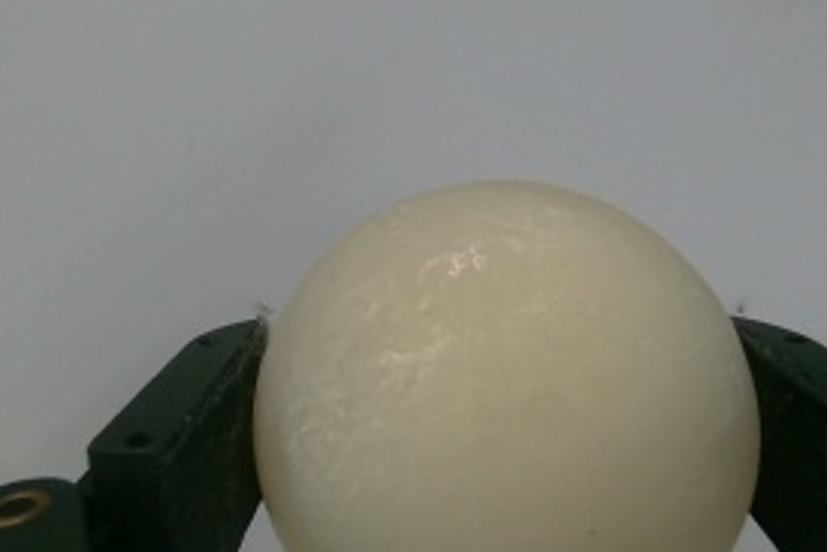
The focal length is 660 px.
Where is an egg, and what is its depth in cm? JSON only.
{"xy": [508, 435], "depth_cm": 7.2}
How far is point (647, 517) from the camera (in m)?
0.073
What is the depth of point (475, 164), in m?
0.222
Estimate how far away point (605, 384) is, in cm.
7.3
